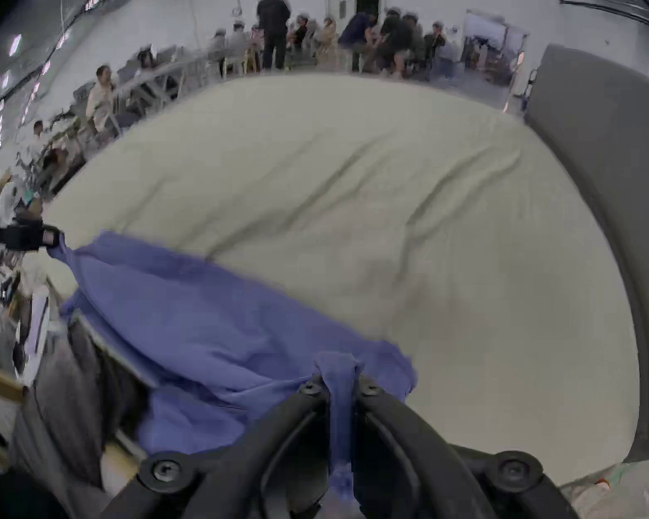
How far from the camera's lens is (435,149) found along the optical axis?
18.71 inches

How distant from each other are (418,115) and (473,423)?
78.5 centimetres

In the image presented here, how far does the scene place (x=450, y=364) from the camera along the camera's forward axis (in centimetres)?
20.9

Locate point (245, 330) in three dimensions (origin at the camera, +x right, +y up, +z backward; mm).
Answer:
(-81, -71, -222)

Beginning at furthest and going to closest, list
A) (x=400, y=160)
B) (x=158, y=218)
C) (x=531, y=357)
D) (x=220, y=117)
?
(x=220, y=117) → (x=400, y=160) → (x=158, y=218) → (x=531, y=357)

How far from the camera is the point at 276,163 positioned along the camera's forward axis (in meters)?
0.440

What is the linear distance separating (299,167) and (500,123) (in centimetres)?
90.0

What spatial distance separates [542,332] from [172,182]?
28.10 inches

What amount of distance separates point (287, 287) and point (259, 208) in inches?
6.04

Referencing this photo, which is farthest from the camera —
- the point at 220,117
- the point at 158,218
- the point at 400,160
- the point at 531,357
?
the point at 220,117

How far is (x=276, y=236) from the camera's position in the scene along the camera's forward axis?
322mm

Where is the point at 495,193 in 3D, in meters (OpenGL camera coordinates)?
(0.339, 0.138, -0.380)

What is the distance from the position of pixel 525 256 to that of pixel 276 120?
680 millimetres

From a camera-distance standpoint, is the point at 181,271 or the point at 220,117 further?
the point at 220,117

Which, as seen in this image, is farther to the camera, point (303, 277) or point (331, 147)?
point (331, 147)

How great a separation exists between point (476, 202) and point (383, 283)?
0.262m

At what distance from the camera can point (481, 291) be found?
25.7 cm

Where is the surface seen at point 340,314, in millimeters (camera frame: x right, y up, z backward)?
(17, -59, -251)

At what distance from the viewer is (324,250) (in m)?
0.303

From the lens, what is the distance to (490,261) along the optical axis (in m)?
0.284

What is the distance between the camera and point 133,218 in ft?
1.237

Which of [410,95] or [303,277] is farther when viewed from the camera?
[410,95]

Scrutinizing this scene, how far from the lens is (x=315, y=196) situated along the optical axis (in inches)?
14.57
